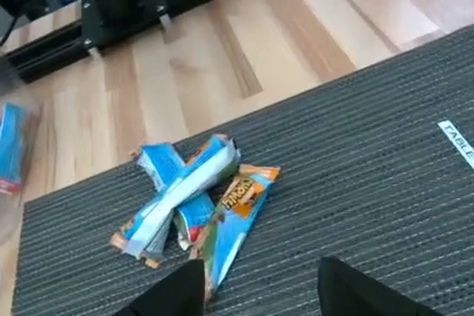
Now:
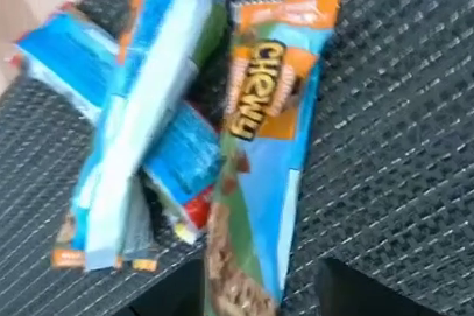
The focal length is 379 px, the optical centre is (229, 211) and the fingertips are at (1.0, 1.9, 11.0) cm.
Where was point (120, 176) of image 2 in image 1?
[167, 208]
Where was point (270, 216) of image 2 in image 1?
[225, 248]
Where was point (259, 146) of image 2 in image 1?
[230, 214]
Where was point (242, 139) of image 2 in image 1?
[225, 207]
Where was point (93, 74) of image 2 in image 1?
[169, 170]
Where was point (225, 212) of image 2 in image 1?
[207, 233]
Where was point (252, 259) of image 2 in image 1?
[210, 260]
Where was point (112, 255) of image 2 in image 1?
[140, 249]
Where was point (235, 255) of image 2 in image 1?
[204, 254]
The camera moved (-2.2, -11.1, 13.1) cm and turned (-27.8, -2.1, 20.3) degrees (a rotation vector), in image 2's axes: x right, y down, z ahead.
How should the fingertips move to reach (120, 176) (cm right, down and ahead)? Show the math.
In image 1: (167, 208)
Lens distortion: small
With the camera's turn undone = (167, 208) rotated by (27.8, 2.1, -20.3) degrees = (143, 36)
Parallax in y = 36 − 176 = -140 px
Pixels from centre = 36 − 211 = -175 px
Depth = (focal length × move down − pixels from centre × move ahead) ÷ parallax = (379 × (-11.1) − (-175) × 13.1) ÷ (-140) = (-4206.9 − (-2292.5)) ÷ (-140) = -1914.4 ÷ (-140) = 13.7 cm
Right of the camera = (x − centre x) × depth ÷ focal length = (120 − 229) × 13.7 ÷ 379 = -3.9 cm
Down from the camera = (y − centre y) × depth ÷ focal length = (176 − 211) × 13.7 ÷ 379 = -1.3 cm
From the fingertips = (right, down, depth) − fingertips = (-3.9, -1.3, 13.7) − (1.0, 1.9, 11.0) = (-4.9, -3.2, 2.7) cm
Between the fingers? no
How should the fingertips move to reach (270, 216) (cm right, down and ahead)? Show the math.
In image 1: (225, 248)
Lens distortion: small
With the camera's turn undone = (225, 248) rotated by (27.8, 2.1, -20.3) degrees = (219, 57)
Parallax in y = 57 − 216 = -159 px
Pixels from centre = 57 − 211 = -154 px
Depth = (focal length × move down − pixels from centre × move ahead) ÷ parallax = (379 × (-11.1) − (-154) × 13.1) ÷ (-159) = (-4206.9 − (-2017.4)) ÷ (-159) = -2189.5 ÷ (-159) = 13.8 cm
Right of the camera = (x − centre x) × depth ÷ focal length = (270 − 229) × 13.8 ÷ 379 = 1.5 cm
Down from the camera = (y − centre y) × depth ÷ focal length = (216 − 211) × 13.8 ÷ 379 = 0.2 cm
From the fingertips = (right, down, depth) − fingertips = (1.5, 0.2, 13.8) − (1.0, 1.9, 11.0) = (0.5, -1.7, 2.8) cm
Between the fingers? no
